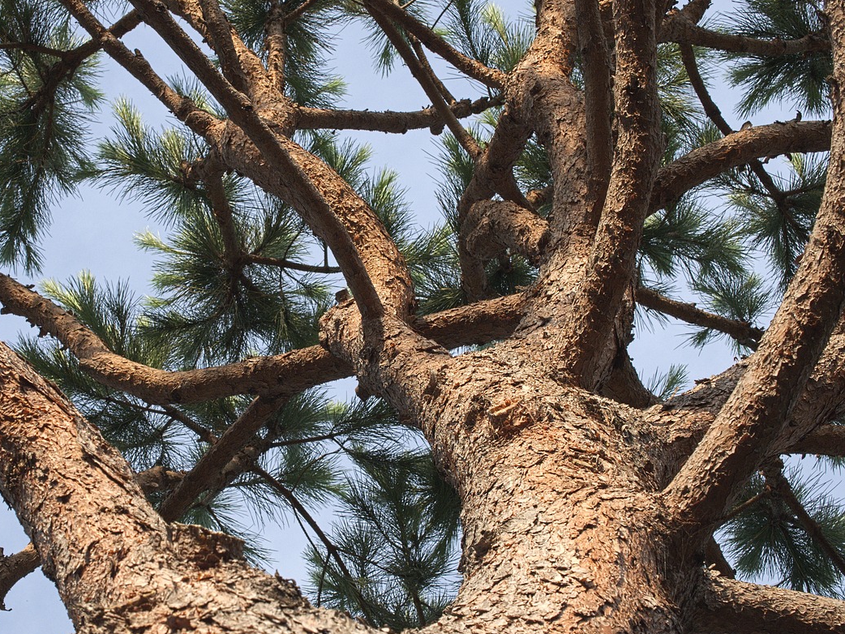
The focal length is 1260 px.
Tell me the distance from the viewpoint to the thin branch at pixel column 391, row 117. Measure in meters. Roughly is fine. Digits only.
Answer:
3.8
narrower than 0.03 m, the thin branch at pixel column 391, row 117?
Answer:
No.
